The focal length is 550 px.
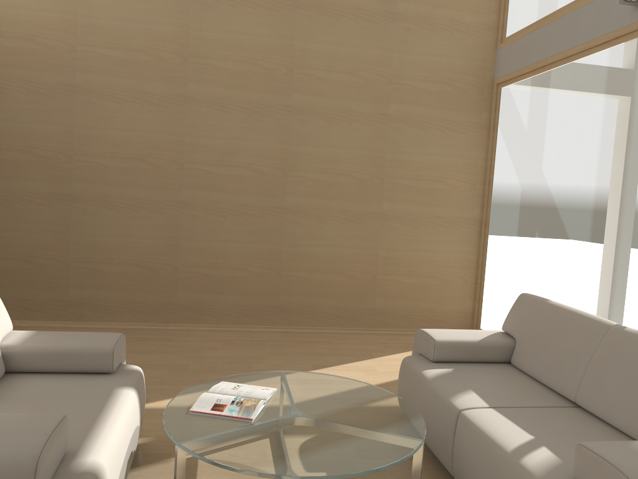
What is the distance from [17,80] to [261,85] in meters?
2.19

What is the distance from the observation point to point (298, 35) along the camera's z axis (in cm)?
538

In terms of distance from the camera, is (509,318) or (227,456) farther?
(509,318)

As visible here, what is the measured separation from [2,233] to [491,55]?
16.7 ft

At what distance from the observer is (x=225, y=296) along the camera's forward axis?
548 cm

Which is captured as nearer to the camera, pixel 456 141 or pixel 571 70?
pixel 571 70

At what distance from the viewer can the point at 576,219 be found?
4.34 m

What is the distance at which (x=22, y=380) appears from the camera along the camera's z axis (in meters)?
2.59

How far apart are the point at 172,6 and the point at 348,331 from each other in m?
3.58

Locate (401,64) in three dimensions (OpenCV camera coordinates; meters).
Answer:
(0.83, -1.76, 5.57)

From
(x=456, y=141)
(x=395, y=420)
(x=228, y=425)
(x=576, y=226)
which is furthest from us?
(x=456, y=141)

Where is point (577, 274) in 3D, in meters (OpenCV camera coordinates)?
(2.01, 0.27, 4.30)

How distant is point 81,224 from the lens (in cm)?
519

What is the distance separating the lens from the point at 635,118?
3771 millimetres

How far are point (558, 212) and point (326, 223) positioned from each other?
2161 millimetres

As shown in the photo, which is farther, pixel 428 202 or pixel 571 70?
pixel 428 202

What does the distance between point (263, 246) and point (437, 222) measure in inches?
71.8

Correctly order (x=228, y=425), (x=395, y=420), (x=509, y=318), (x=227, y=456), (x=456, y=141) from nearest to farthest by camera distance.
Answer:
(x=227, y=456) → (x=228, y=425) → (x=395, y=420) → (x=509, y=318) → (x=456, y=141)

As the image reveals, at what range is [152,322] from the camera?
5.38 meters

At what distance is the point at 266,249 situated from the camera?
5.50 meters

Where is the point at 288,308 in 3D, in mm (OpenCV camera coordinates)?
(-312, 697, 5593)

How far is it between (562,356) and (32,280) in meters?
4.56

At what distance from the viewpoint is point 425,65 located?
5.62m
